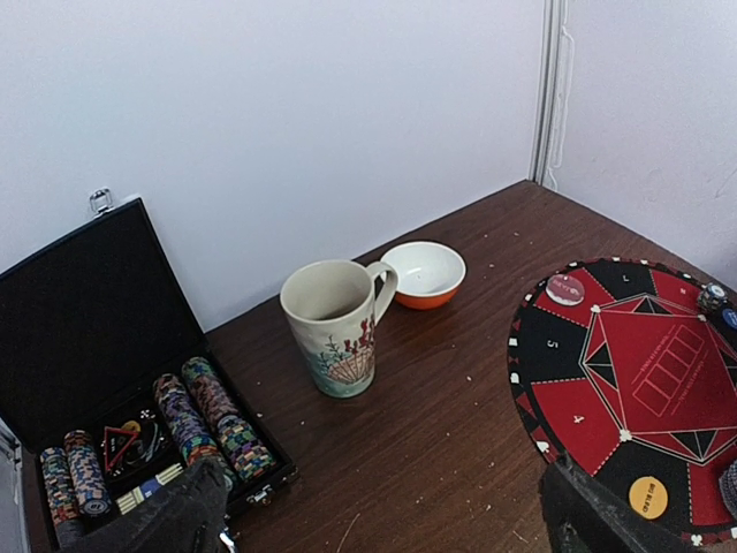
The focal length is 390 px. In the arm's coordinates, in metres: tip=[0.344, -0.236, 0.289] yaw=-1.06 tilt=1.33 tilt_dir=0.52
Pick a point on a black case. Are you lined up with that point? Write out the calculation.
Black case: at (98, 319)
Where the gripper would land if it went straight down: below the image
Offset right in the image ≈ -0.343 m
Offset up in the image ≈ 0.222 m
Image right, in the arm's axes = (cos(yaw), sin(yaw)) = (cos(-1.06), sin(-1.06)) = (0.489, -0.872)
Image up, in the arm's axes = (-sin(yaw), cos(yaw)) = (0.872, 0.489)
Move = offset right * image right + offset up * image up = -0.343 * (0.489, -0.872) + 0.222 * (0.872, 0.489) = (0.026, 0.408) m
Goal = tip + move = (0.344, -0.236) + (0.026, 0.408) = (0.370, 0.172) m
Length of the move = sqrt(0.026^2 + 0.408^2) = 0.409 m
Lined up (within 0.02 m)? 0.409 >= 0.02, so no
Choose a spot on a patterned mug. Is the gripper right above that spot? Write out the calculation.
Patterned mug: at (339, 348)
Where the gripper would land if it went straight down: below the image
Offset right in the image ≈ -0.055 m
Offset up in the image ≈ 0.209 m
Image right, in the arm's axes = (cos(yaw), sin(yaw)) = (cos(-1.06), sin(-1.06)) = (0.489, -0.872)
Image up, in the arm's axes = (-sin(yaw), cos(yaw)) = (0.872, 0.489)
Move = offset right * image right + offset up * image up = -0.055 * (0.489, -0.872) + 0.209 * (0.872, 0.489) = (0.155, 0.150) m
Goal = tip + move = (0.344, -0.236) + (0.155, 0.150) = (0.499, -0.086) m
Length of the move = sqrt(0.155^2 + 0.150^2) = 0.216 m
Lined up (within 0.02 m)? 0.216 >= 0.02, so no
